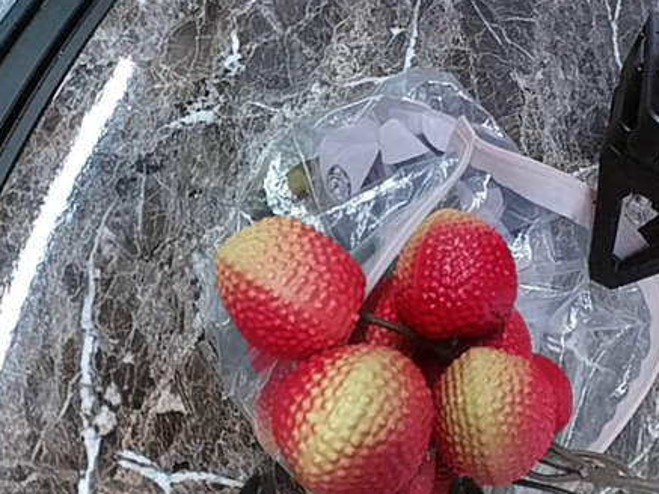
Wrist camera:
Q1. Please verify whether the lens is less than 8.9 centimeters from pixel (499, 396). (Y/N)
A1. N

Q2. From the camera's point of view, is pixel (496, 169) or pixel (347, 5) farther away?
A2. pixel (347, 5)

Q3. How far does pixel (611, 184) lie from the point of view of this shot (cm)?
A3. ~15.4 centimeters

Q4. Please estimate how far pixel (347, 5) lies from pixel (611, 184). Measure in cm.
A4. ~24.1 centimeters

